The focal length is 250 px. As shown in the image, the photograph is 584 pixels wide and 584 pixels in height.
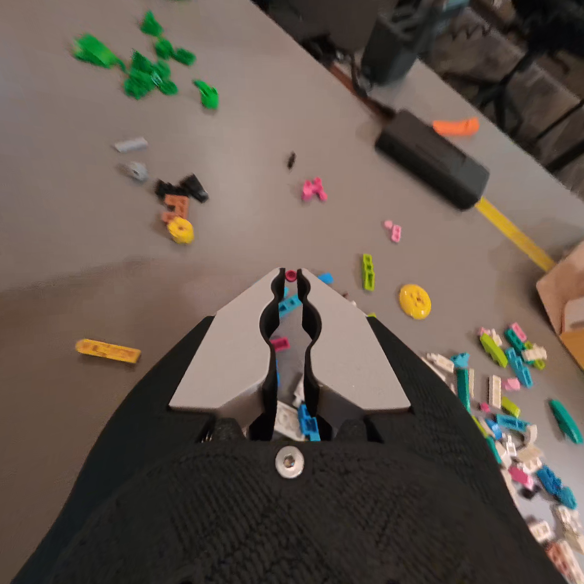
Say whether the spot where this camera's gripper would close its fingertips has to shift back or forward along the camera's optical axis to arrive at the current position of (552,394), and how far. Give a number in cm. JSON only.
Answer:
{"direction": "forward", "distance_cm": 6.9}

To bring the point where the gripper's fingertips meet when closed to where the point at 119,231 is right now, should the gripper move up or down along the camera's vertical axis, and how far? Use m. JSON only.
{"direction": "up", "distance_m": 0.030}

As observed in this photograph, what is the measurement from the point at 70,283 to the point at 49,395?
2.65 inches

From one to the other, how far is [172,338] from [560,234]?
0.46m

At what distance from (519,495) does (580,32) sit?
6.681 ft

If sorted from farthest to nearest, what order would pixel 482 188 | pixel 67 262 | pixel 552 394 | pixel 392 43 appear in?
pixel 392 43
pixel 482 188
pixel 552 394
pixel 67 262

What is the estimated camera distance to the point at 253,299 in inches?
4.19

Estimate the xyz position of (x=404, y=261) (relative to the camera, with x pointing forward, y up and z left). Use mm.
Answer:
(234, 29, -108)

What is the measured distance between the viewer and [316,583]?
0.120 feet

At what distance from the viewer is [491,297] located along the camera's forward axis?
9.65 inches

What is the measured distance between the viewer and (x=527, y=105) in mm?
2030

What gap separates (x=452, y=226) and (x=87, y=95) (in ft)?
1.20

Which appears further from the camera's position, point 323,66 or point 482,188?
point 323,66

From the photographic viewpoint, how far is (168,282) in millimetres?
174

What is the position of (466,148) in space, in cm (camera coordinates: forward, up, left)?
(32.5, 19.0, -23.1)

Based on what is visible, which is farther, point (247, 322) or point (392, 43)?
point (392, 43)

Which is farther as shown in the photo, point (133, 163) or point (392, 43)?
point (392, 43)

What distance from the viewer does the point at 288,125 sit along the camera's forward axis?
0.26m

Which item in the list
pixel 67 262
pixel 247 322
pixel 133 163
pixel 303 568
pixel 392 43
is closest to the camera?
pixel 303 568

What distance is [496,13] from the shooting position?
2.33 m

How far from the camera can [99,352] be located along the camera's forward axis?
14.5 centimetres

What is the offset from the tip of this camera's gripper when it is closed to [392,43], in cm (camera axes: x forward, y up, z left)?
(13.4, 27.8, -11.8)

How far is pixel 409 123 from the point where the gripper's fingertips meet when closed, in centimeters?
25.2

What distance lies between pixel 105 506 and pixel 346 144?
0.32m

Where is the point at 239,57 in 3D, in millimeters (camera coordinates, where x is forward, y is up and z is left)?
(276, 264, 59)

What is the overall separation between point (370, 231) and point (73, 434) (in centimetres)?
25.9

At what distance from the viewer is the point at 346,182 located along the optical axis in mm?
251
